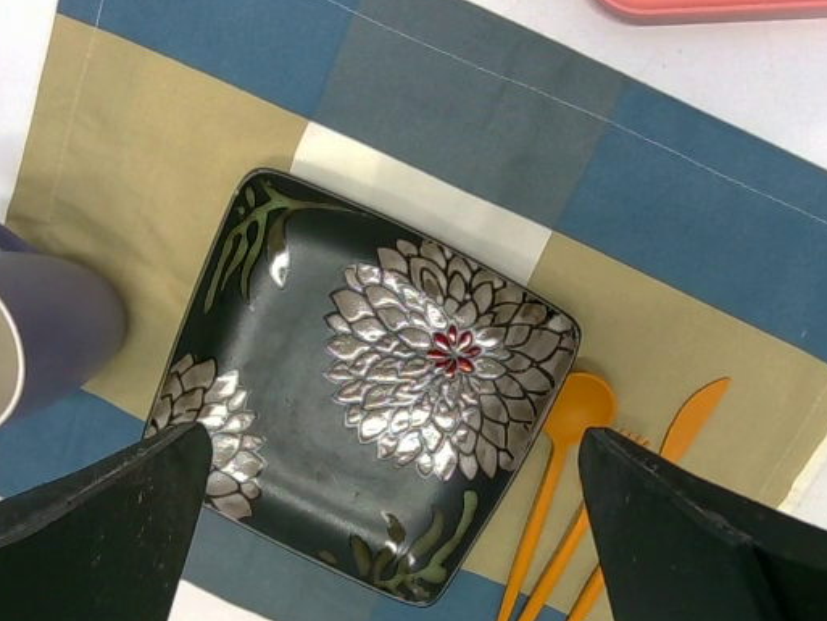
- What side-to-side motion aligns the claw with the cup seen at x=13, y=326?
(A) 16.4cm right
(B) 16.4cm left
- B
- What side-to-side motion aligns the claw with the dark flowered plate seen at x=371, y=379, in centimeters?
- 2.0cm left
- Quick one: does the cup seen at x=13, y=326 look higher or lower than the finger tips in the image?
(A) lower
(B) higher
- B
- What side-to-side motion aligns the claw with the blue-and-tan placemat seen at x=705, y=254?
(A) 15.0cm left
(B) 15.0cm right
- B
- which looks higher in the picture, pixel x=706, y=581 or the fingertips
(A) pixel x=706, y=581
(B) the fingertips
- B
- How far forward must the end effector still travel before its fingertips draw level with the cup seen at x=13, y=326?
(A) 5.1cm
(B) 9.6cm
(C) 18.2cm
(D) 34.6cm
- B
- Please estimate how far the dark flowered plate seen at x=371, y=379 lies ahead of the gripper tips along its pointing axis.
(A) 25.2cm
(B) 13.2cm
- B
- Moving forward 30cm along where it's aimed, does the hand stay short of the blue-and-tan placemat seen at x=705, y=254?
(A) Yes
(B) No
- B
